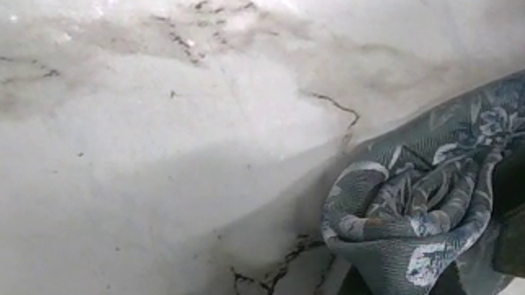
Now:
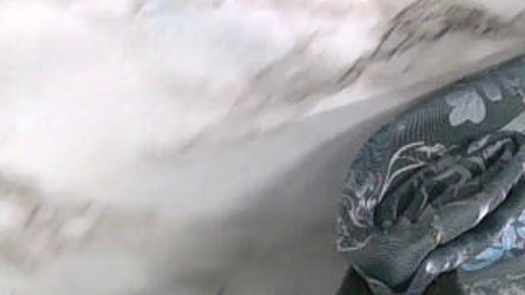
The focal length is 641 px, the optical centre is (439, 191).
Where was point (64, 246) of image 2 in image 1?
[230, 42]
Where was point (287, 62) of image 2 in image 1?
out of view
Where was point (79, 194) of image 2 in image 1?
out of view
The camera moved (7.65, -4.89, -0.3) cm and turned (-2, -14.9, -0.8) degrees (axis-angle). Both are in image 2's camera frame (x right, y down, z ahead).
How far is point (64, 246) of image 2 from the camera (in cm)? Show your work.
In image 1: (230, 42)
Lens distortion: small
Without the rotation = (230, 42) rotated by (2, 14.9, 0.8) degrees = (405, 24)
Shift in x = 405 - 64 = 341 px
Pixels from centre = 405 - 439 = -34 px
Depth = (focal length * move right - pixels from centre * move ahead) / shift = (641 * 7.65 - (-34) * (-0.3)) / 341 = (4903.65 - 10.2) / 341 = 4893.45 / 341 = 14.4 cm
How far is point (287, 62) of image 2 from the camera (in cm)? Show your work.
In image 1: out of view, so can't triangulate
Depth by eye: about 16.0 cm
